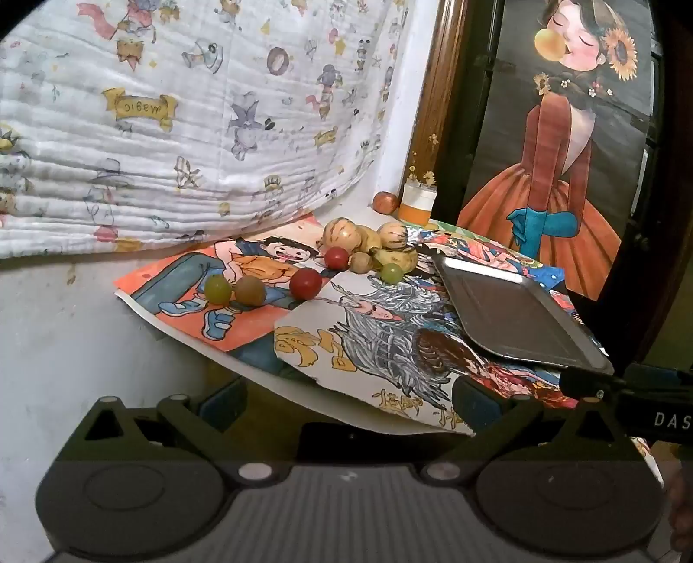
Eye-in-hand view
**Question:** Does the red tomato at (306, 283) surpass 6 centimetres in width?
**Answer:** no

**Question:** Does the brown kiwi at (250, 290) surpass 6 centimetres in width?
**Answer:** no

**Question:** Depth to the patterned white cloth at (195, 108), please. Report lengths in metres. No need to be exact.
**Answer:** 0.22 metres

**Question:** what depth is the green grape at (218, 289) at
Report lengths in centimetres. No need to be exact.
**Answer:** 25 centimetres

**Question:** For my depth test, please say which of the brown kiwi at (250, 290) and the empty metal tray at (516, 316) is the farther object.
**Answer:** the empty metal tray

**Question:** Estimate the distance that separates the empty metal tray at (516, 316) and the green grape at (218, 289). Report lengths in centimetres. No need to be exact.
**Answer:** 35 centimetres

